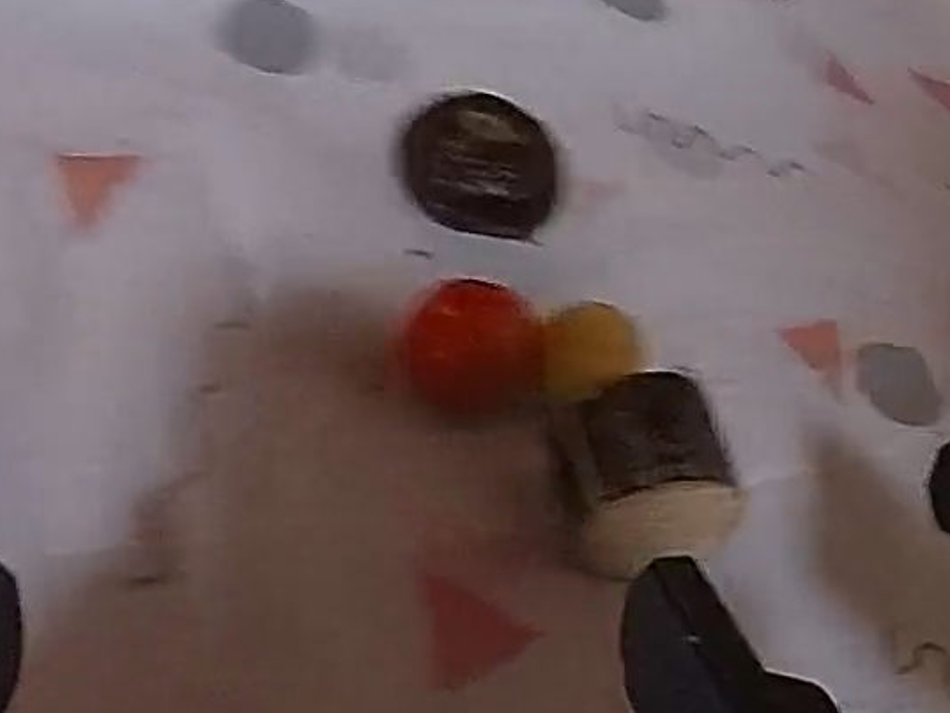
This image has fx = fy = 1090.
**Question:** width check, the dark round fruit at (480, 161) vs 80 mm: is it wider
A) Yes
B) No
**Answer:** B

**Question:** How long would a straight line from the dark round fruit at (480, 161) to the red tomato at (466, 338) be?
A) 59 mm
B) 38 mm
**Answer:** A

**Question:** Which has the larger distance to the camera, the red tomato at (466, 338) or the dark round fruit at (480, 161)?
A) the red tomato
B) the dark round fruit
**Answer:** B

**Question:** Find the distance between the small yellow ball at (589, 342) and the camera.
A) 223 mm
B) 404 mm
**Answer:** A

